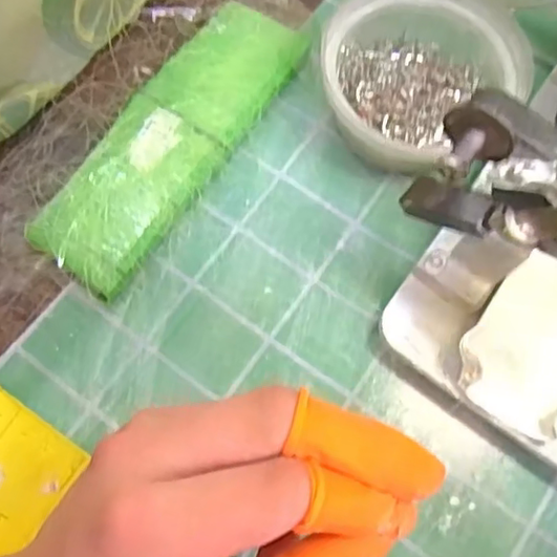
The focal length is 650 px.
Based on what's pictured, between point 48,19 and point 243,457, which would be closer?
point 243,457

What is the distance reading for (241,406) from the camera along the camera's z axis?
0.20 meters

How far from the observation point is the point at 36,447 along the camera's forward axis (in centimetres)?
28.2

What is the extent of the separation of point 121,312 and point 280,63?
16.2cm

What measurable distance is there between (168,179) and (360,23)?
0.13 meters

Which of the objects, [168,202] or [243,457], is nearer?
[243,457]

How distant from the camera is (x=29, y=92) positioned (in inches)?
12.89

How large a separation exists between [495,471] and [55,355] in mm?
213

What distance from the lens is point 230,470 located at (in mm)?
192

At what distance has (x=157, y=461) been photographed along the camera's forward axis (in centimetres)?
19.3

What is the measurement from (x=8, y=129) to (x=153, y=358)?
0.463 feet

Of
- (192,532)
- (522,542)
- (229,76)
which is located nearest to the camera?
(192,532)

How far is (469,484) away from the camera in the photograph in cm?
30.8

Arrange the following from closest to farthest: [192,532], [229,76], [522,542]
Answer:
[192,532]
[522,542]
[229,76]

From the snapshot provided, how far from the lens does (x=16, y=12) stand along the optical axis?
0.994 feet

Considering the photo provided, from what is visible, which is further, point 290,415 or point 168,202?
point 168,202

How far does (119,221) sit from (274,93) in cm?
11.2

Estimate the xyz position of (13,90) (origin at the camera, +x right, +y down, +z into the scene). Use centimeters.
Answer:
(-13.4, -9.5, 31.9)

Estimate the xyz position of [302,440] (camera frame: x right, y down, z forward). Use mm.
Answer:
(7, 48, 198)

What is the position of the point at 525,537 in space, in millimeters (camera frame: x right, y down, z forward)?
(109, 115, 303)

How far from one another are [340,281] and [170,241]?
0.291ft

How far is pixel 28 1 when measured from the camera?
30.7 cm

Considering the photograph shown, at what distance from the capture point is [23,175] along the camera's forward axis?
0.34m
